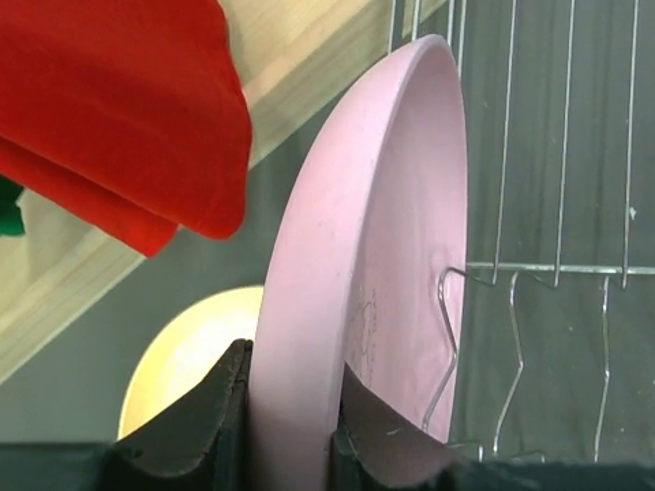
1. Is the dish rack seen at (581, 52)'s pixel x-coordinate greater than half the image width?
yes
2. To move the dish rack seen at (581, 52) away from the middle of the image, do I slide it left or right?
right
